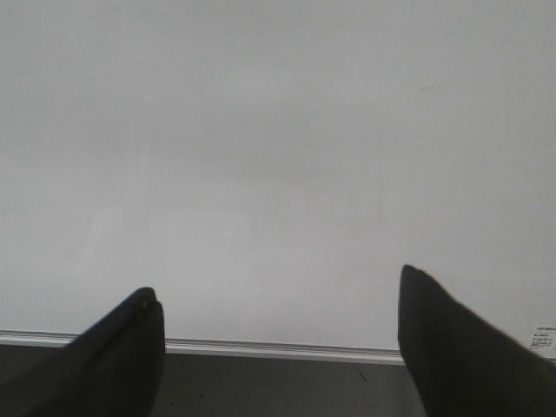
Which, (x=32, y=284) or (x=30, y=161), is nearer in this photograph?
(x=30, y=161)

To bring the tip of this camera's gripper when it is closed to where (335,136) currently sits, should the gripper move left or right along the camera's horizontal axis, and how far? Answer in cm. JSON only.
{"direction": "right", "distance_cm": 4.1}

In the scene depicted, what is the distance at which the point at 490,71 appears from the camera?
28.9 cm

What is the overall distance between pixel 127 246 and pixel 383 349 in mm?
253

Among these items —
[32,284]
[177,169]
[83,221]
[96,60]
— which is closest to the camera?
[96,60]

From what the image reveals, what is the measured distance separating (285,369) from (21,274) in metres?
0.831

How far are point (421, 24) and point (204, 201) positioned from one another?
0.200m

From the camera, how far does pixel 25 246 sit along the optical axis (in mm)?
371

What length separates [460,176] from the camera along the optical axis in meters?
0.324

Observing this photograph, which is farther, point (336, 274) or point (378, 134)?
point (336, 274)

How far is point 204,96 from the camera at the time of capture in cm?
30.5

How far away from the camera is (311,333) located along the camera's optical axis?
0.400 meters

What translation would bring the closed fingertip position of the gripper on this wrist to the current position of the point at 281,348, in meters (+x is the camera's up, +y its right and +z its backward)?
(-0.110, 0.003, -0.289)

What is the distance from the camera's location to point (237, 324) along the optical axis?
40.0 cm

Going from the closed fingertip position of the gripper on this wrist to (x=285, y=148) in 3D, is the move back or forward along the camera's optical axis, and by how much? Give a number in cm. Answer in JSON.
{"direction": "forward", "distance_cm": 20.3}

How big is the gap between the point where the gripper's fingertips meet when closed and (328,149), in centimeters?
21.7

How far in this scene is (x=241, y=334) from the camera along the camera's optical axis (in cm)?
40.5

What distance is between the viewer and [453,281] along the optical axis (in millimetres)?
366

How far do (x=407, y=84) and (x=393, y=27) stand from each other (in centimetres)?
3.9

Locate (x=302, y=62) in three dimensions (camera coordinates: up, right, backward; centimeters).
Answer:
(9.2, 1.9, -29.2)

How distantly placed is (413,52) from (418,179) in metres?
0.093

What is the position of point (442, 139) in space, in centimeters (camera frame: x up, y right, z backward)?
(4.3, 12.1, -31.1)

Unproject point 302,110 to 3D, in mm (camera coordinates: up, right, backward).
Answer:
(63, 20, -307)

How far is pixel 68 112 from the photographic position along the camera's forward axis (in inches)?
12.41

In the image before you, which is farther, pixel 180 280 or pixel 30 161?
pixel 180 280

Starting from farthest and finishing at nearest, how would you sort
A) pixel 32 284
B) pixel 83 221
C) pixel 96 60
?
pixel 32 284 > pixel 83 221 > pixel 96 60
